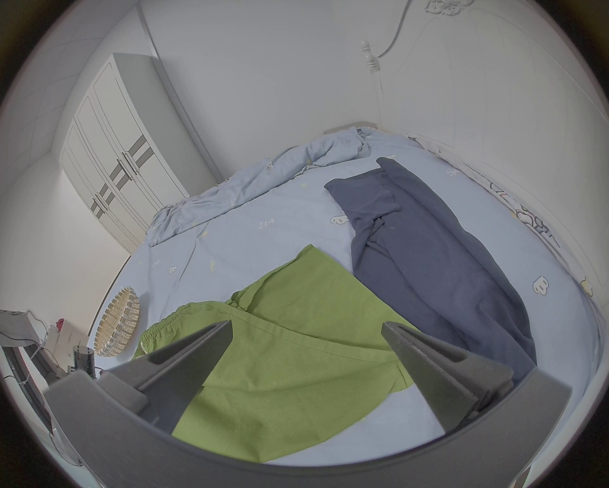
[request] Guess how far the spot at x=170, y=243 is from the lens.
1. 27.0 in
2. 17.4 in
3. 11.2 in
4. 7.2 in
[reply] 1.
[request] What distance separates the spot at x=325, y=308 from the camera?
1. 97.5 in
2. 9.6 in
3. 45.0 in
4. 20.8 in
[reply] 2.
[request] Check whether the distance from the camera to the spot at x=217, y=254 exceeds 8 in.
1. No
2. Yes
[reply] 2.
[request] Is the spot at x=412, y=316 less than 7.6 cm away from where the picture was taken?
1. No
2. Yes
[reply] 1.
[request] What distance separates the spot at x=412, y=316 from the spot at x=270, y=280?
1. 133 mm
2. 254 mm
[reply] 2.
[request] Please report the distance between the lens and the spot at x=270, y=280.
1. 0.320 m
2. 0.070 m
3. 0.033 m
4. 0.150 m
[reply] 1.
